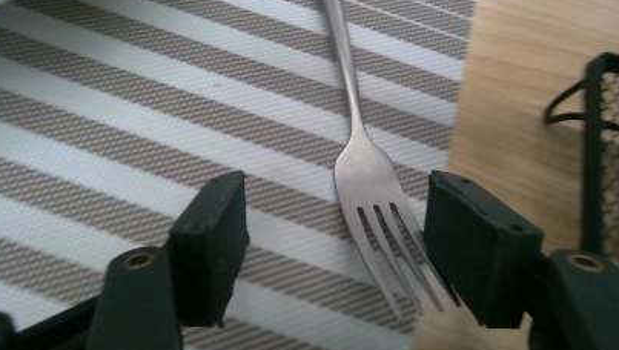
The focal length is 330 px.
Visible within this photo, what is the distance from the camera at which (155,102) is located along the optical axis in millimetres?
123

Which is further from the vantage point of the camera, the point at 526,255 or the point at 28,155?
the point at 28,155

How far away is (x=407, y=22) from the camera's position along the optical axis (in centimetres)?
15.0

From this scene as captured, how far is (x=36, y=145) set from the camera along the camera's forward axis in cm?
11.2

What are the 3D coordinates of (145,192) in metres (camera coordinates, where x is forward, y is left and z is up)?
(0.112, 0.056, -0.006)

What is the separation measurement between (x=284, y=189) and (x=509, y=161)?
0.090 meters

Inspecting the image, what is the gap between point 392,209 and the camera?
0.117 meters

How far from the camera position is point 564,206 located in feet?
0.427

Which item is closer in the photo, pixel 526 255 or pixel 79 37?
pixel 526 255

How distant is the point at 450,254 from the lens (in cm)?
8.3

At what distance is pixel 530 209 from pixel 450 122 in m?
0.045

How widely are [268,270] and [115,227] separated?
0.168ft

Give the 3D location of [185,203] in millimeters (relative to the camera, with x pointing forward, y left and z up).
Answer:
(112, 42, -10)

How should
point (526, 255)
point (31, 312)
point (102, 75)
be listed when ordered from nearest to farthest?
point (526, 255), point (31, 312), point (102, 75)

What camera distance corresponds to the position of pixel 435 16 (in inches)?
6.02

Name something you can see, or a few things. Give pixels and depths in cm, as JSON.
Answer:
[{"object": "fork", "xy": [364, 168], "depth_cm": 12.2}, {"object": "striped mat", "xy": [97, 123], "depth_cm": 11.7}]

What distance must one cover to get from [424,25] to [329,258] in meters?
0.112

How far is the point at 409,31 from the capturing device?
14.8 cm
